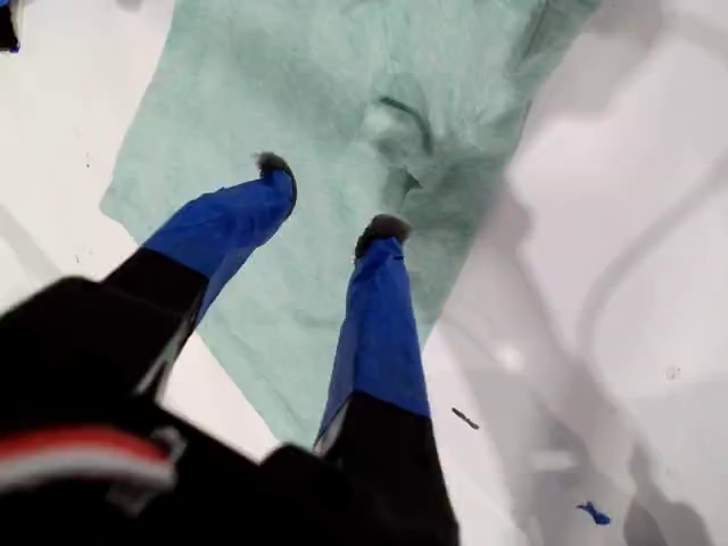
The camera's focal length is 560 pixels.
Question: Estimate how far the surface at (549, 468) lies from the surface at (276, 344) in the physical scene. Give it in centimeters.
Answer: My estimate is 16.8 cm.

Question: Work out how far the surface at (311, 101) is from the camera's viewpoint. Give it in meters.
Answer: Its depth is about 0.289 m.

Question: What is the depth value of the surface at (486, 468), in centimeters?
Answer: 29.0 cm or so.

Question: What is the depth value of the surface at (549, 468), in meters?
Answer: 0.272 m, roughly.

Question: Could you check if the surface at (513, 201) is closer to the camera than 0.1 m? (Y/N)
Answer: N

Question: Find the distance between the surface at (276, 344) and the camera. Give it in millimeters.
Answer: Roughly 344 mm from the viewpoint.

